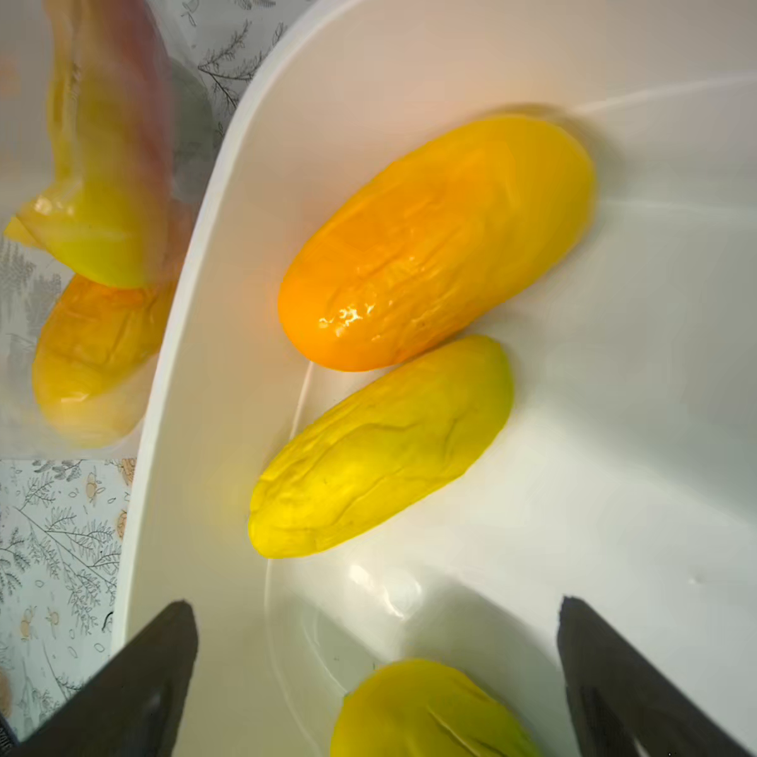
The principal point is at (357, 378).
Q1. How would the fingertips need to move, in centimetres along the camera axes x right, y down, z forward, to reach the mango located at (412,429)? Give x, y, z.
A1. (1.4, -3.5, 5.3)

